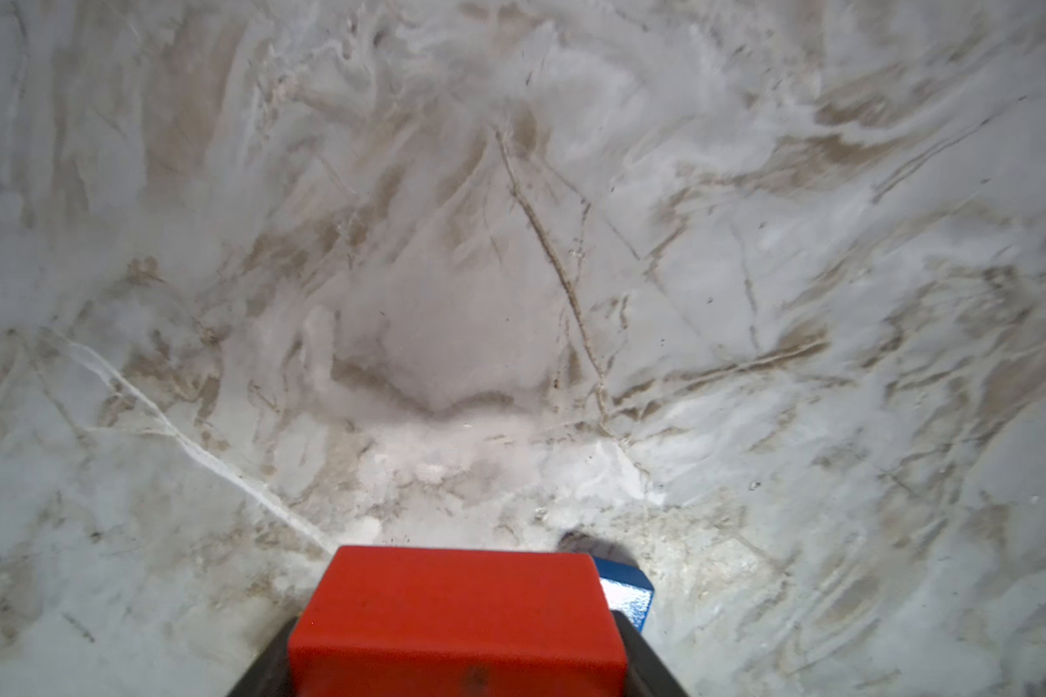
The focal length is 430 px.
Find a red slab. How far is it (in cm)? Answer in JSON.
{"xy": [457, 653], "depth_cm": 7.6}
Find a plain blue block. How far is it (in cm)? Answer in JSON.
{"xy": [623, 580], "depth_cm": 16.2}
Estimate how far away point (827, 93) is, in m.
0.147
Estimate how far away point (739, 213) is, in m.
0.153
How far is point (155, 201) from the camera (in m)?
0.161
